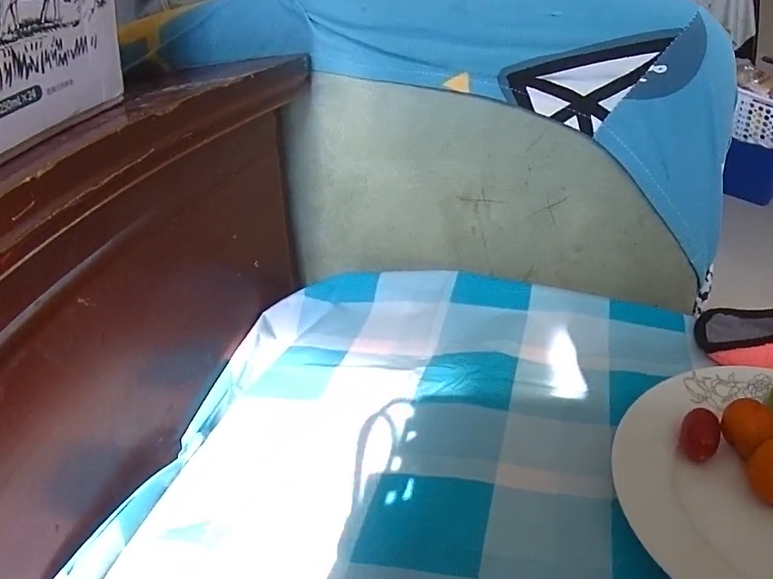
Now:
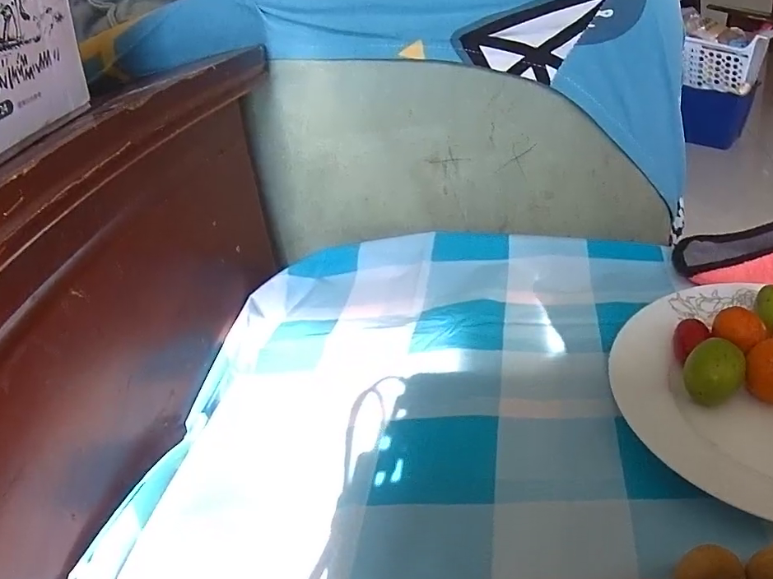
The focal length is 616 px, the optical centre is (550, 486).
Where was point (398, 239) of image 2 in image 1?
[419, 274]
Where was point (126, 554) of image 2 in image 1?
[106, 570]
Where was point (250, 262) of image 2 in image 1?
[268, 277]
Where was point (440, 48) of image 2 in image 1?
[485, 84]
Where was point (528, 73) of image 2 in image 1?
[572, 121]
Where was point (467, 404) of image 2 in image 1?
[465, 465]
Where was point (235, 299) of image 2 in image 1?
[247, 314]
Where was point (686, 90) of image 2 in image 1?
[732, 142]
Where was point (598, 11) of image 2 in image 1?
[652, 66]
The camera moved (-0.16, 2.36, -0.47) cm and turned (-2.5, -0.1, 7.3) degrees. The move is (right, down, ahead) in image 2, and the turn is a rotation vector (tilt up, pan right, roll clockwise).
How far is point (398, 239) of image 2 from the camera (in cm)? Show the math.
Match in image 1: (419, 274)
Lens distortion: too large to triangulate
Estimated depth: about 42.8 cm
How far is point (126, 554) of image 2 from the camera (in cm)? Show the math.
Match in image 1: (106, 570)
Lens distortion: too large to triangulate
Estimated depth: about 24.6 cm
